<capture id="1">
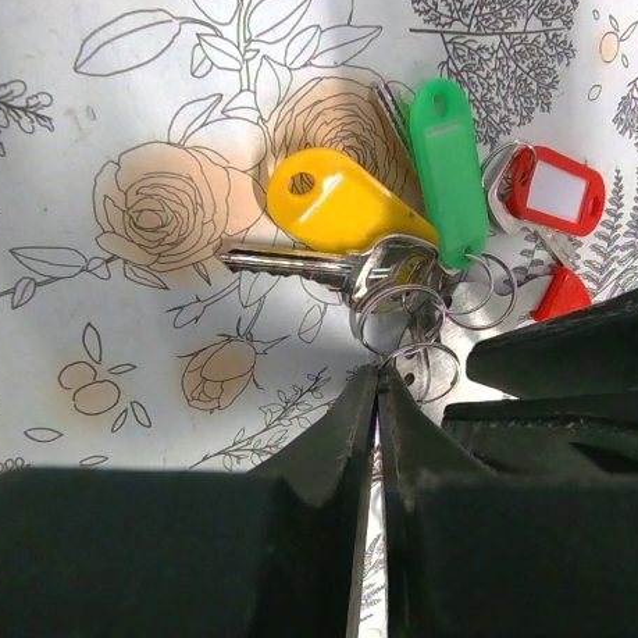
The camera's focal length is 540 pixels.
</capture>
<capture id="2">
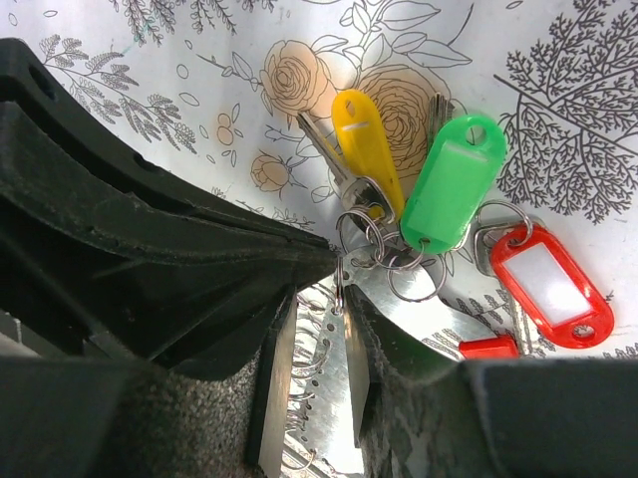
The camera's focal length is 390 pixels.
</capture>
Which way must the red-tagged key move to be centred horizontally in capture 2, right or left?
left

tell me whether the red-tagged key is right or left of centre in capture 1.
right

